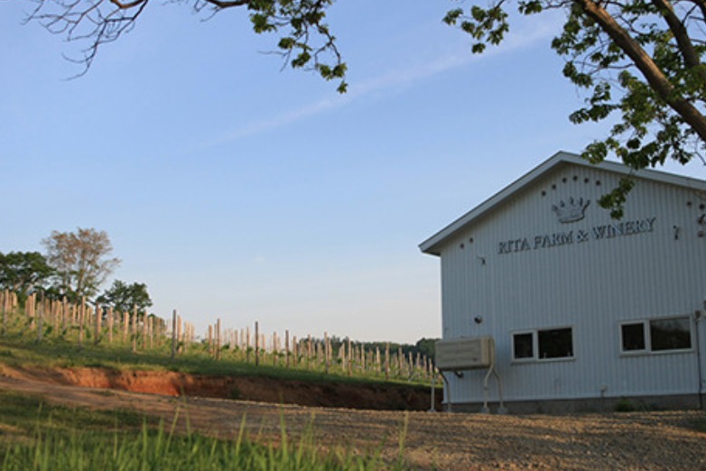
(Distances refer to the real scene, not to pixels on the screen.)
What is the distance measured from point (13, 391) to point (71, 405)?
1900 mm

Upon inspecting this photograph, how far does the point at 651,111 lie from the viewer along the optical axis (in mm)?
12078

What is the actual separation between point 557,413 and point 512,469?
11.7 meters

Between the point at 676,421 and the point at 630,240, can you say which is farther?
the point at 630,240

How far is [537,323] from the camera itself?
2031 cm

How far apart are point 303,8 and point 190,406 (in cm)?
574

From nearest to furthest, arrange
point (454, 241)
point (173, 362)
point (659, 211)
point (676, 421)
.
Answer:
point (676, 421), point (659, 211), point (454, 241), point (173, 362)

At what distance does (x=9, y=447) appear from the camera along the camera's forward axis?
6.05 meters

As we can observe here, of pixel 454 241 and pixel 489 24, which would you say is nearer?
pixel 489 24

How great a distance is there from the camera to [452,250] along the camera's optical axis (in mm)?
22331

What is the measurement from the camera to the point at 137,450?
17.7 ft

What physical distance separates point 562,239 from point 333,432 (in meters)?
11.8

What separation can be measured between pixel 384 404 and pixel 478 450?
21447mm

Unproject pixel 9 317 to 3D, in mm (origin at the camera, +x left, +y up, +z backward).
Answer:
(13260, -3179, -35289)

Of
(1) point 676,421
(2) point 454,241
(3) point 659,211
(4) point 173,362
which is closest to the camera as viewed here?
(1) point 676,421

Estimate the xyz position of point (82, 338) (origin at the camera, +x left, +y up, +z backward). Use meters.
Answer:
(9.94, -3.83, -33.42)

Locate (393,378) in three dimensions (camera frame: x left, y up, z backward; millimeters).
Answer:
(-1727, -6125, -37816)

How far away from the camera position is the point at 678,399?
17650 mm

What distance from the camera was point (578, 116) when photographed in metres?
13.2

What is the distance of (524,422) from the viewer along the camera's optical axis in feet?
38.1

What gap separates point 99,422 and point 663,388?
40.6ft

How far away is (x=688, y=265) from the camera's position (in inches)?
710

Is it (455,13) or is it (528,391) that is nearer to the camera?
(455,13)
